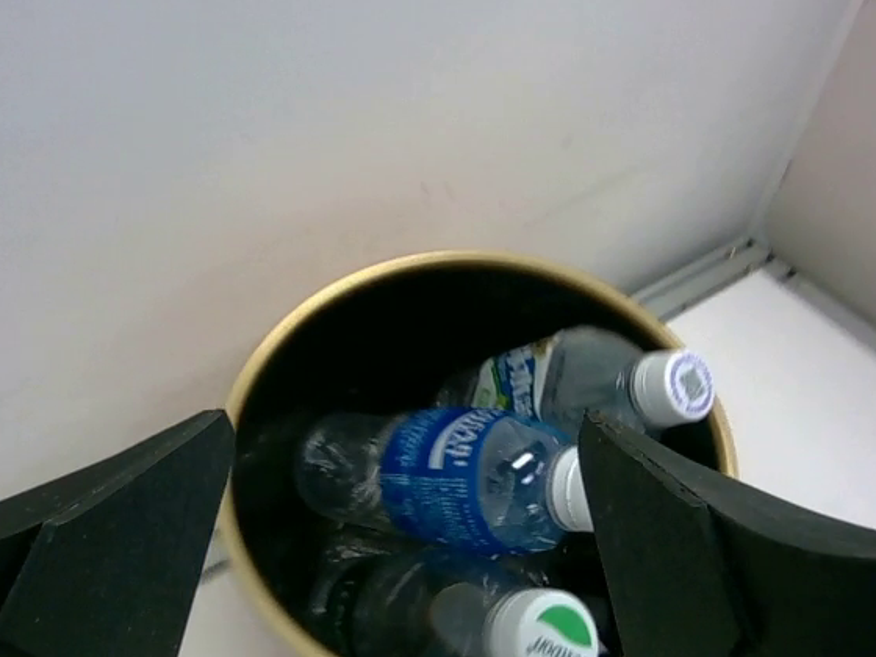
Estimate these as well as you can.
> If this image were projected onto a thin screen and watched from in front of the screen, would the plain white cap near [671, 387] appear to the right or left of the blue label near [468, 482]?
Right
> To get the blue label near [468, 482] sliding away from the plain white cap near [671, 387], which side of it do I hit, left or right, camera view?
Right
